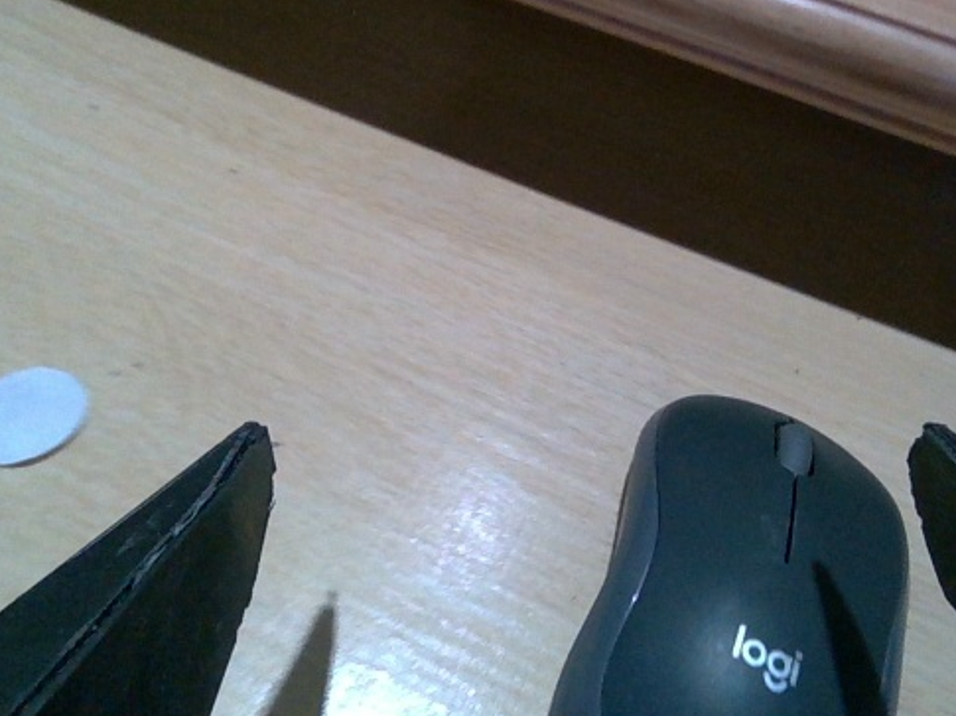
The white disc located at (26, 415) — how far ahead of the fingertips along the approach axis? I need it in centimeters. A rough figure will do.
Close to 6 cm.
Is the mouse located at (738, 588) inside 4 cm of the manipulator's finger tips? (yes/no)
No
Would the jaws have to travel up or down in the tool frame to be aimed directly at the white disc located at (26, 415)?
In the gripper's frame, pointing straight at the white disc located at (26, 415) requires the gripper to move down.
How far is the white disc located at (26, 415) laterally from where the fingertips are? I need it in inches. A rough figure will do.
For the white disc located at (26, 415): 5 in left.
